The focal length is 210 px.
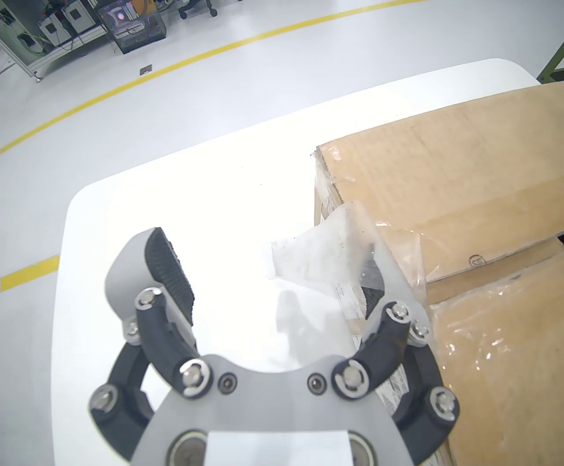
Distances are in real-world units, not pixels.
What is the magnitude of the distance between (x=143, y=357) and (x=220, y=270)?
23.5 cm

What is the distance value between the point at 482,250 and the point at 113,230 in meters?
0.480

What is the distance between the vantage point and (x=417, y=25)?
57.63 inches

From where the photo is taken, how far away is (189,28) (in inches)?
74.60

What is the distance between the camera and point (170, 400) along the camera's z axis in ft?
0.181

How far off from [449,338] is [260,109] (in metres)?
1.498

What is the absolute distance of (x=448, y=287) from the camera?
0.105 meters

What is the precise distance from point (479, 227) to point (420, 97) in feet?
1.279

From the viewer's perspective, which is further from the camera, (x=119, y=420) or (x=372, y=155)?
(x=372, y=155)

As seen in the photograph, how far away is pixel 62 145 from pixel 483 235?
92.26 inches

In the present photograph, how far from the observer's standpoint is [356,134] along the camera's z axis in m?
0.158

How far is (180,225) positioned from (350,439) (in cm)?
35.4

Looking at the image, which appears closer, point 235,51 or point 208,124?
point 208,124

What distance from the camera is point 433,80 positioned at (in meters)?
0.384

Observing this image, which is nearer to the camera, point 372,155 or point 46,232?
point 372,155

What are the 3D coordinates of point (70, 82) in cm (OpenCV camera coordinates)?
(-203.6, -151.9, 188.3)

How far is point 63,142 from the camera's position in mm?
1511

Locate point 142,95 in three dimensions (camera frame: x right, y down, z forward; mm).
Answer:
(-1044, -1097, 1576)

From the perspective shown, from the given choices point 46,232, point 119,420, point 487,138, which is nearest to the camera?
point 119,420

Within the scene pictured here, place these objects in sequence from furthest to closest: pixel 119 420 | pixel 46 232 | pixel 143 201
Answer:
pixel 46 232, pixel 143 201, pixel 119 420

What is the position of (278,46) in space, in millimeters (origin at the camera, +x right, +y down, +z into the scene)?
(25, -1465, 1563)

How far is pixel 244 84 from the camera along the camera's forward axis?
56.78 inches

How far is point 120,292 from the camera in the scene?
0.078 meters
